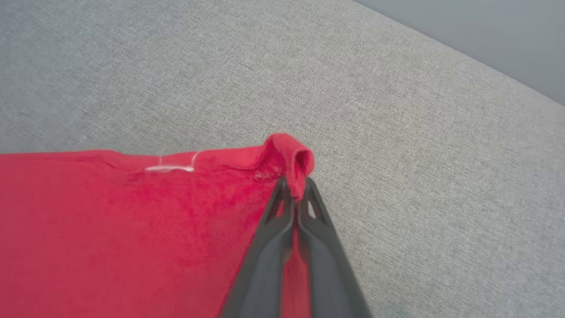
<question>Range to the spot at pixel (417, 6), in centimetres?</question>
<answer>About 33.7 cm</answer>
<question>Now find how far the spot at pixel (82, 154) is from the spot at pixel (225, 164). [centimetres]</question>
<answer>About 9.2 cm</answer>
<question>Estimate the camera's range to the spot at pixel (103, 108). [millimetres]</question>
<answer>About 188 mm</answer>
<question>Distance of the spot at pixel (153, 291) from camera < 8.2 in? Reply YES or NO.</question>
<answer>YES</answer>
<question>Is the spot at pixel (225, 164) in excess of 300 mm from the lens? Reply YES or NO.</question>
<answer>NO</answer>
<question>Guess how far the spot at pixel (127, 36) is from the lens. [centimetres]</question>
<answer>About 20.6 cm</answer>
